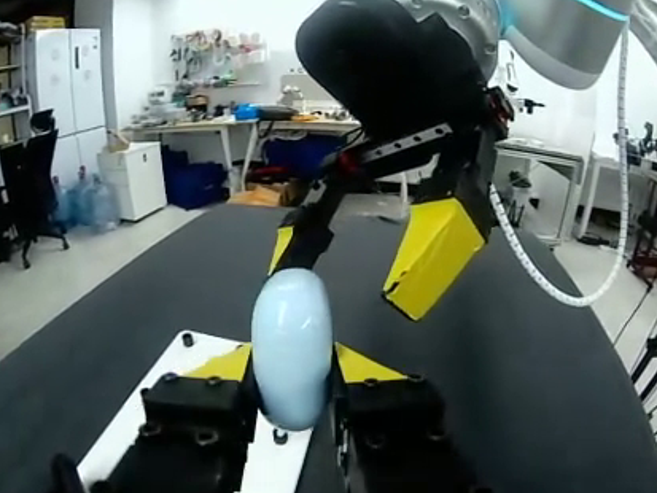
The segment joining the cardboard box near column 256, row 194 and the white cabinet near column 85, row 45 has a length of 2.423 meters.
